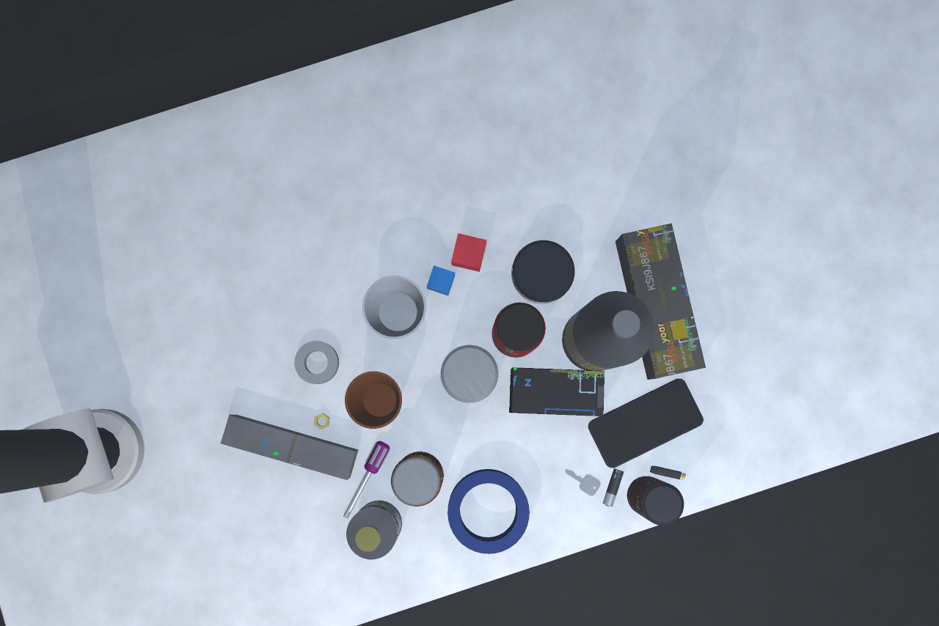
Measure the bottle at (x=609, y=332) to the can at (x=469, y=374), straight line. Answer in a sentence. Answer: The can at (x=469, y=374) lies at a distance from the bottle at (x=609, y=332) of about 0.24 metres.
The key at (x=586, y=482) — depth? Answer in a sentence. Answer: In this image, the depth of the key at (x=586, y=482) is roughly 1.51 metres.
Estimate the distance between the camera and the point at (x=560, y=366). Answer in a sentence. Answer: The point at (x=560, y=366) lies at roughly 1.52 metres from the camera.
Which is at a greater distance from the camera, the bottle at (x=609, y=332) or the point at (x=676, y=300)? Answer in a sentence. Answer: Between the bottle at (x=609, y=332) and the point at (x=676, y=300), the greater distance from the camera belongs to the point at (x=676, y=300).
